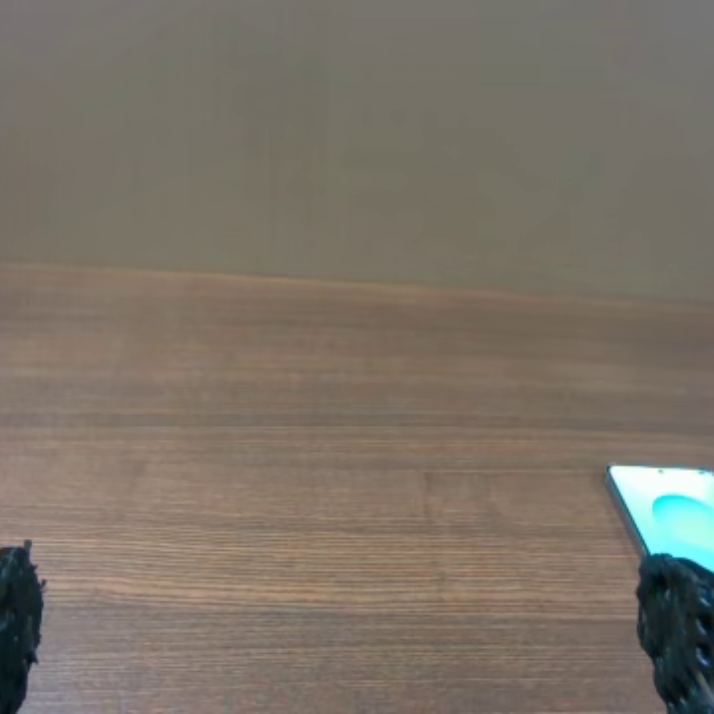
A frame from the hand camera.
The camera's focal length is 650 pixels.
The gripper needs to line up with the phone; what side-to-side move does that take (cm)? 18.9 cm to the right.
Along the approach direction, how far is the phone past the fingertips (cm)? About 21.8 cm.
